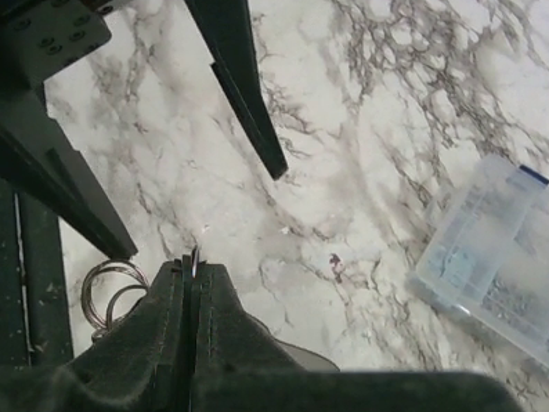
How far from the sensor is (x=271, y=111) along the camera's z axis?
0.494 m

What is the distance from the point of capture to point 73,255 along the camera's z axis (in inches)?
15.71

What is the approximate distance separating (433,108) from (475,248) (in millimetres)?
158

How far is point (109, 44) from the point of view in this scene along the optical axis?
0.494 m

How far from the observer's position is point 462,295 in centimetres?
40.8

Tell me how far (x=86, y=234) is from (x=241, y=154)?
0.289 meters

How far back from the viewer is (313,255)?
17.18 inches

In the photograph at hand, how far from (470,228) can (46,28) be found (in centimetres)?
35.9

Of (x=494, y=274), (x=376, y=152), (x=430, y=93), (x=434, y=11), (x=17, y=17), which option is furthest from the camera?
(x=434, y=11)

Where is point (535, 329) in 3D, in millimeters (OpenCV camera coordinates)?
(187, 89, 406)

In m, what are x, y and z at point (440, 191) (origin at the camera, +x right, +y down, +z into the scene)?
(0.144, -0.013, 0.489)

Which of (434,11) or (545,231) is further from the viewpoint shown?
(434,11)

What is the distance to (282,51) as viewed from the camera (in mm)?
529

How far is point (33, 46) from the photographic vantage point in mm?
179

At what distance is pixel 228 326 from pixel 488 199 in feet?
1.315

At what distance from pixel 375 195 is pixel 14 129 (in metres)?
0.355

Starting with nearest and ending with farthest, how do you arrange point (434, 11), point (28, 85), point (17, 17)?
point (17, 17) < point (28, 85) < point (434, 11)

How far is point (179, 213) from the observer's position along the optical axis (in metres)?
0.431

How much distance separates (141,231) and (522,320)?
291 mm

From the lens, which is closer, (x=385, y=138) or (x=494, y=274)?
(x=494, y=274)

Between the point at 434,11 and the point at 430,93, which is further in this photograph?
the point at 434,11

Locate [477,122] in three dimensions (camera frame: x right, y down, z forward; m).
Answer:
(0.192, -0.080, 0.533)

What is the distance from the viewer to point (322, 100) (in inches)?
20.08
